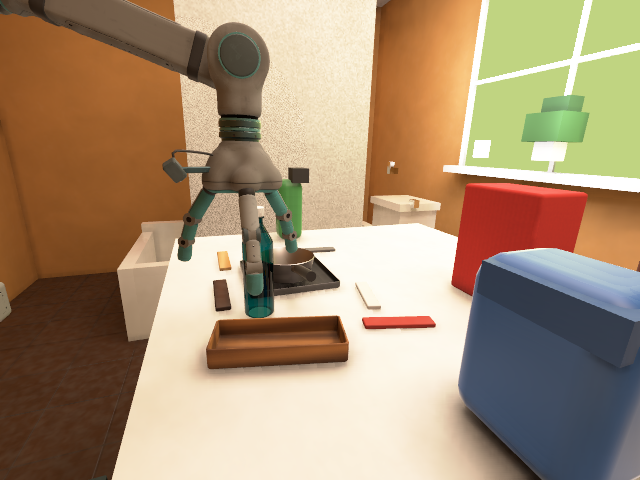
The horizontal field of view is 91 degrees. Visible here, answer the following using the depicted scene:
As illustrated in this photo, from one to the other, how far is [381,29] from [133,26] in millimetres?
3522

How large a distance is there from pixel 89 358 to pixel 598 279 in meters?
2.288

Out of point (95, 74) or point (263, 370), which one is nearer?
point (263, 370)

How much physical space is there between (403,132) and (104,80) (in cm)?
264.3

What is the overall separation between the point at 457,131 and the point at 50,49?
321.8cm

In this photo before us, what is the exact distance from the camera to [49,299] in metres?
2.485

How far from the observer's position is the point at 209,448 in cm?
35.8

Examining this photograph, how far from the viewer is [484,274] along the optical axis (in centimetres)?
35.8

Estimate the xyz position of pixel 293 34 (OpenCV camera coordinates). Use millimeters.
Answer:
(-160, -1237, 1907)

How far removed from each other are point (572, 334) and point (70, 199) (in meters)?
3.501

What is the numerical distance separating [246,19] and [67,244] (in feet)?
8.213

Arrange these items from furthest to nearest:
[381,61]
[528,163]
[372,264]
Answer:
[381,61], [528,163], [372,264]

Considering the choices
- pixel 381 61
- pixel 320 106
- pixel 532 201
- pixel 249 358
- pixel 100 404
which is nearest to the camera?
pixel 249 358

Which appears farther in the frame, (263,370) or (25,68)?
(25,68)

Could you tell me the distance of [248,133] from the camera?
1.436ft

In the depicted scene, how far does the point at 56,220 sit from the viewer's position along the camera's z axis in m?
2.785

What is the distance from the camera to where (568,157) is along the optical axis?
1.634 meters

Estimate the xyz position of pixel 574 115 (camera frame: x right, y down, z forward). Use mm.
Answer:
(1207, -591, 1503)

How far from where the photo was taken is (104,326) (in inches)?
84.19

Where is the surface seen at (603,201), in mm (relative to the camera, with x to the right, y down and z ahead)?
(1392, -189, 1555)

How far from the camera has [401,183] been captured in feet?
10.264

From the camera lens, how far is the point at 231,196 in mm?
2037
